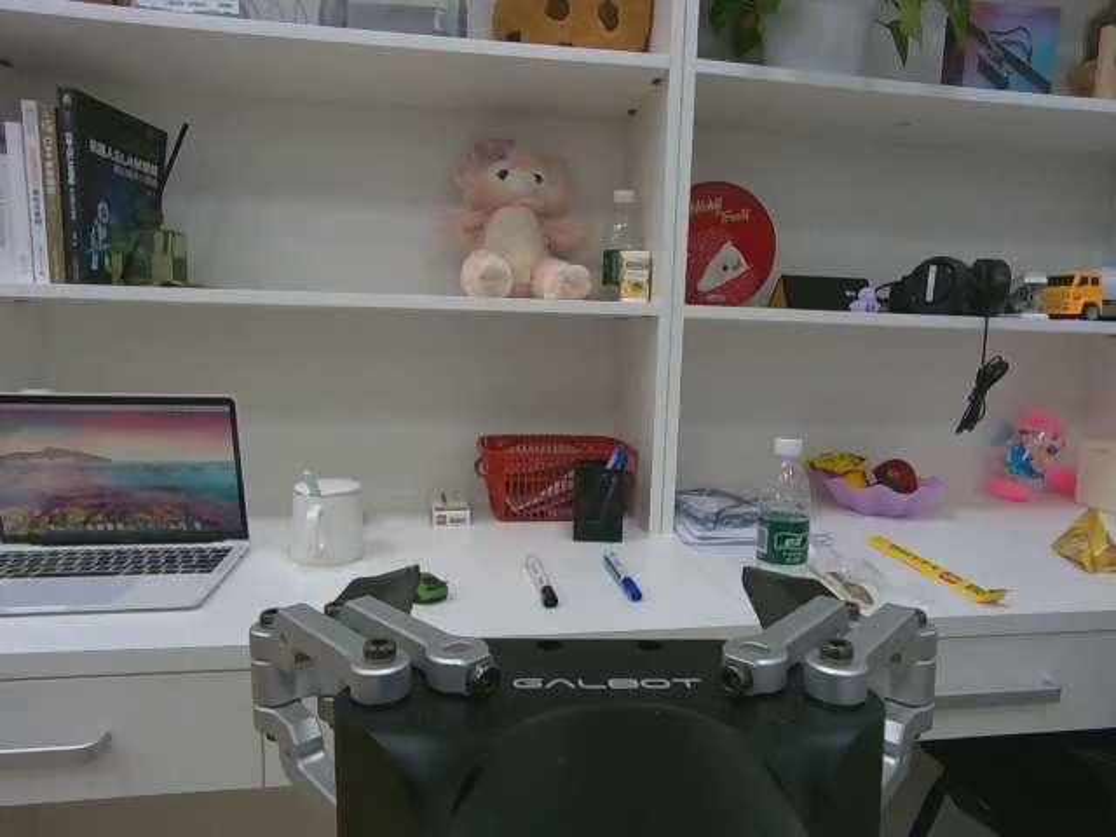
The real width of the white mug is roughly 8.6 cm.
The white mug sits 84.0 cm from the camera.
